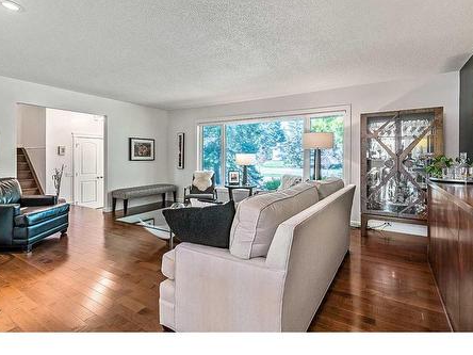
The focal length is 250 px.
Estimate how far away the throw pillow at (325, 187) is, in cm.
248.1
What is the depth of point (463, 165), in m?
2.25
